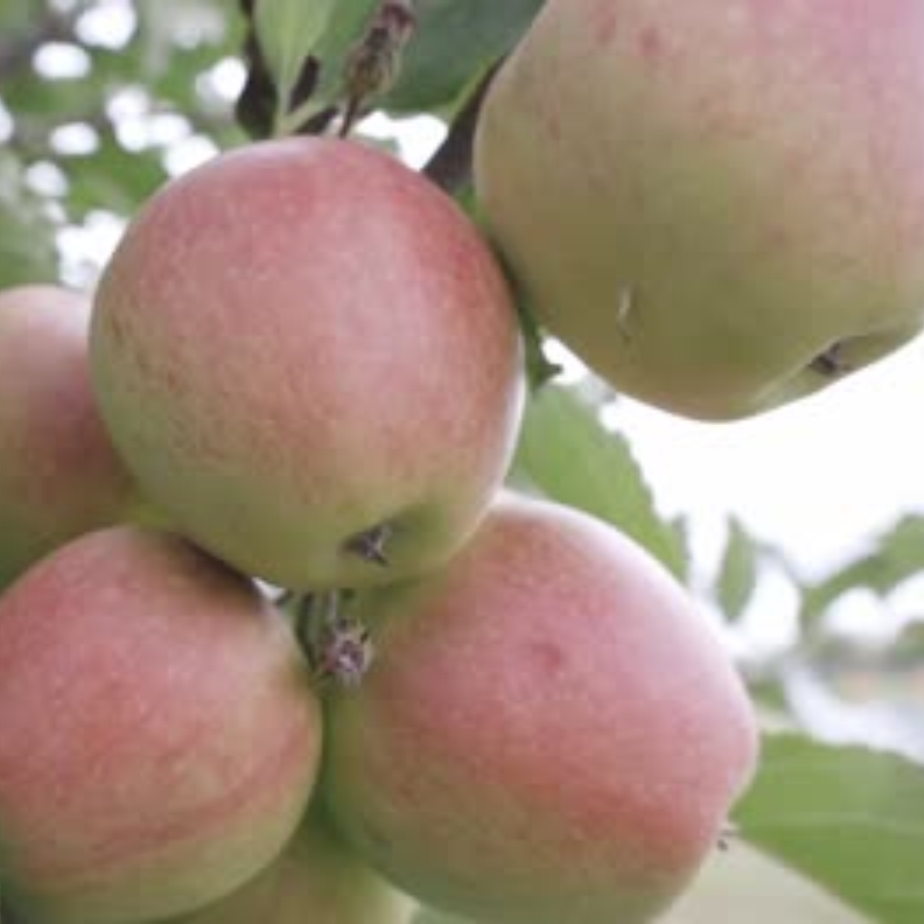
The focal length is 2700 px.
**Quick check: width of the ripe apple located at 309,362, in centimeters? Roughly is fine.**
~7 cm

